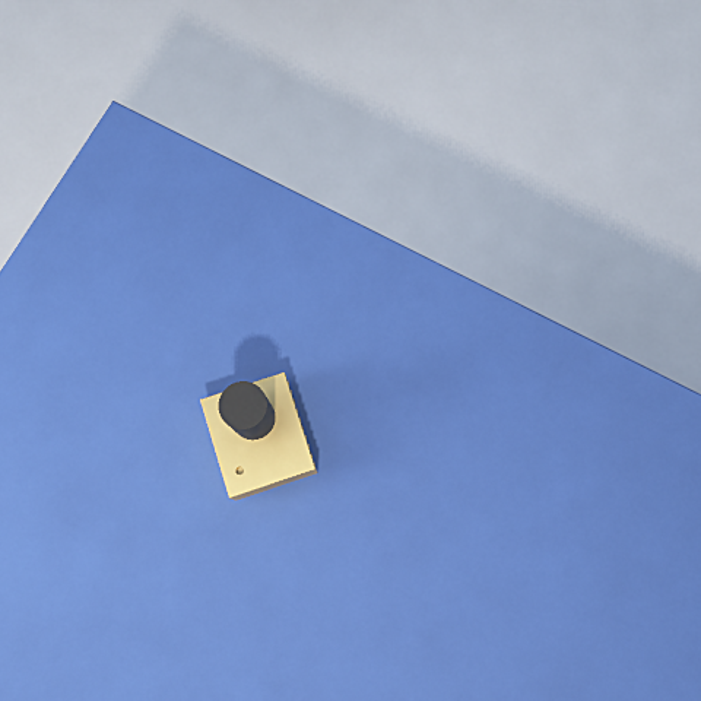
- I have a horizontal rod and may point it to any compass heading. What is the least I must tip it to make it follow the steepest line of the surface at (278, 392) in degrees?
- 0°.
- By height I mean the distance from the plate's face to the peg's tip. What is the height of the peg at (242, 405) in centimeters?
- 6.3 centimeters.
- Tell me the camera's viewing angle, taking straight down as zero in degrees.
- 13°.
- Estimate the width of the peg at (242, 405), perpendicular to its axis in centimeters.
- 3.5 centimeters.
